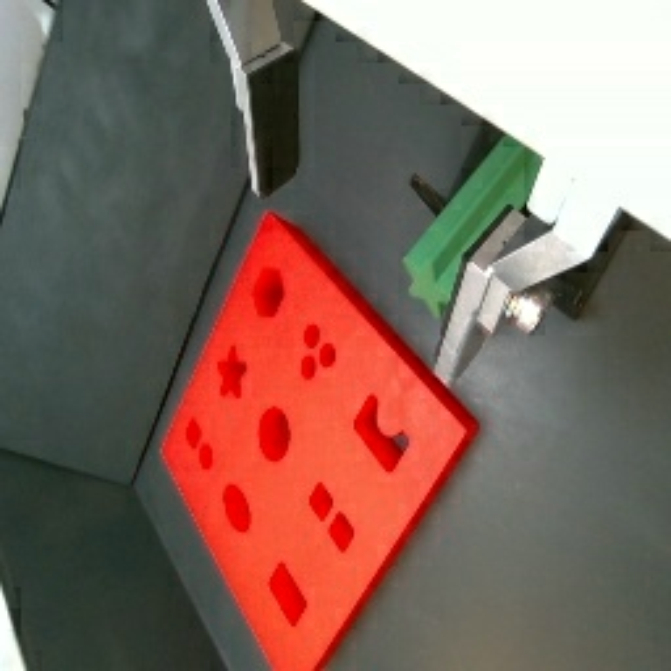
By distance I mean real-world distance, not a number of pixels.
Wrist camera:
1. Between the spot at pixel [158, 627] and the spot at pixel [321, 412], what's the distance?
It's about 0.278 metres.
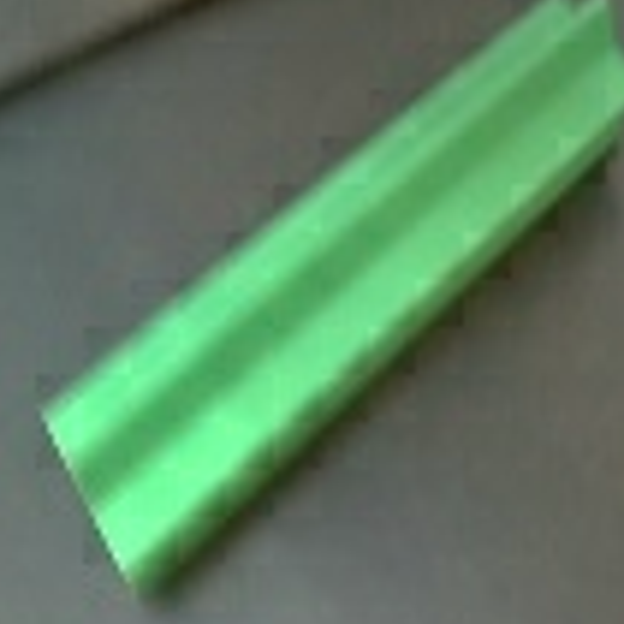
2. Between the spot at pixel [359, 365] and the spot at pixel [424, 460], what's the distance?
It's about 0.024 metres.
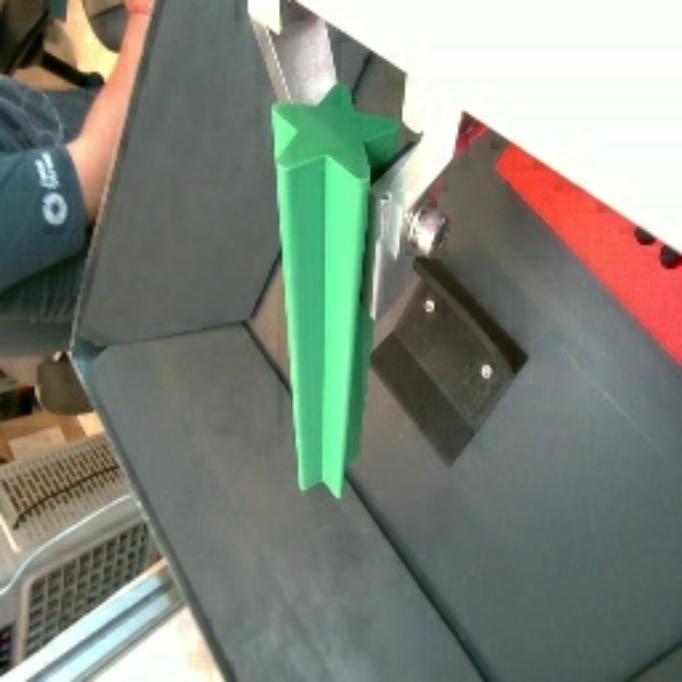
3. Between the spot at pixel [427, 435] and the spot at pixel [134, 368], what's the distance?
It's about 0.404 metres.
